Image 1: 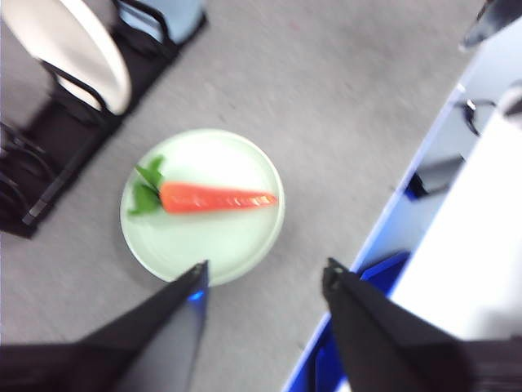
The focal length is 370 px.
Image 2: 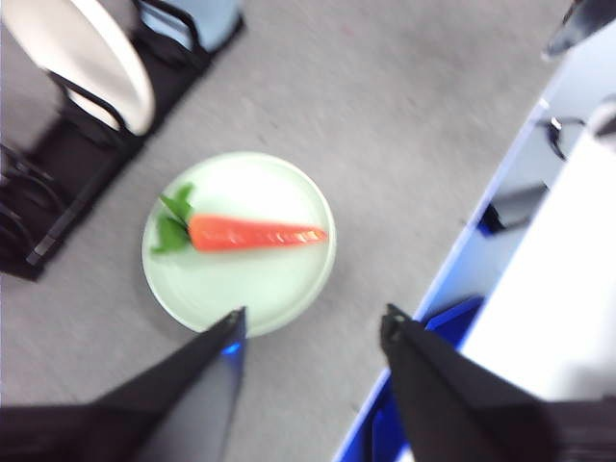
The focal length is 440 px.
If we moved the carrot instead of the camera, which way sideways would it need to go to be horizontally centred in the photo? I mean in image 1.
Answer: Right.
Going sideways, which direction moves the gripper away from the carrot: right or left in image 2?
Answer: Right.
